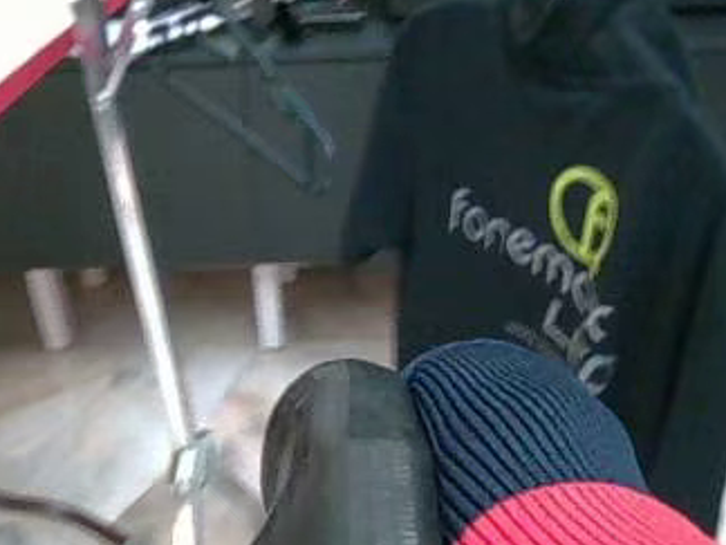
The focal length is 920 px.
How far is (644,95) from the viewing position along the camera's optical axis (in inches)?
22.94

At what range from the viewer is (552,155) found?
662 millimetres

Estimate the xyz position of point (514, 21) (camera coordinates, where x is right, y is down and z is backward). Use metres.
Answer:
(0.107, -0.176, -0.657)

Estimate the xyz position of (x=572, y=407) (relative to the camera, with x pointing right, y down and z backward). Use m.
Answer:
(0.019, 0.012, -0.081)

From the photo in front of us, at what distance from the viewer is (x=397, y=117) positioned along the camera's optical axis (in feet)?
2.69

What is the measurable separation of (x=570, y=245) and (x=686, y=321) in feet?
0.36

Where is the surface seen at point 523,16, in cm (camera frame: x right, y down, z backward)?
(11.2, -17.8, -65.0)

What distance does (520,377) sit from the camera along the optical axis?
3.37 inches

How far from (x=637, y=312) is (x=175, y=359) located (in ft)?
1.34

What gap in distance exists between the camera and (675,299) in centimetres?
60.8

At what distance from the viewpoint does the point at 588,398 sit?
86 millimetres

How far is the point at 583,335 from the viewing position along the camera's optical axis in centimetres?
68.9

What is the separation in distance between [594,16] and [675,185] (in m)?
0.12

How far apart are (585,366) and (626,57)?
235 millimetres

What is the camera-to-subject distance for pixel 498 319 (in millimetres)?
779

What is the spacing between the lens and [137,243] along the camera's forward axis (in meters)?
0.77

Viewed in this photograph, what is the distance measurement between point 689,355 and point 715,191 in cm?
11.3

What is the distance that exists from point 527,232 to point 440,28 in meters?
0.18
